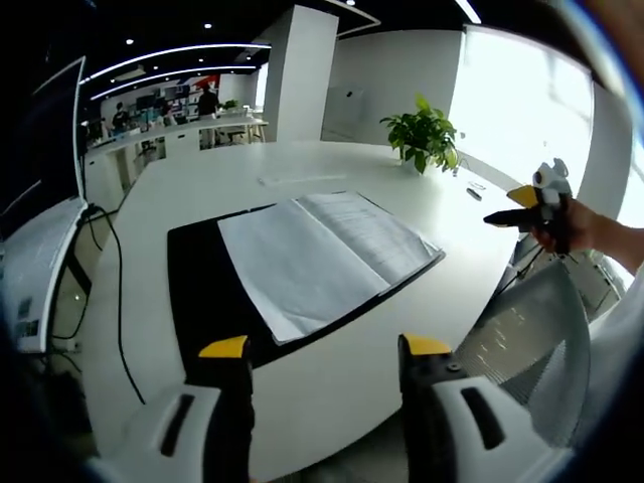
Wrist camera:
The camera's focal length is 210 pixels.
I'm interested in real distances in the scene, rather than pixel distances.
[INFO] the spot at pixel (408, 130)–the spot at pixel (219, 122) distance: 238 cm
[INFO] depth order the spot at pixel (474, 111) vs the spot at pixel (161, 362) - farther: the spot at pixel (474, 111)
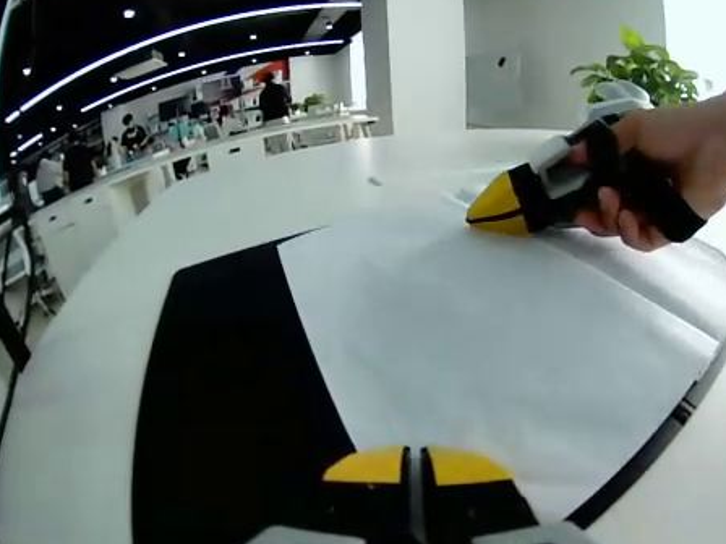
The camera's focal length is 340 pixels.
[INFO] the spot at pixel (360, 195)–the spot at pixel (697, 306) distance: 39 cm
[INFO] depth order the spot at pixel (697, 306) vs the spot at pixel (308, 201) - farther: the spot at pixel (308, 201)
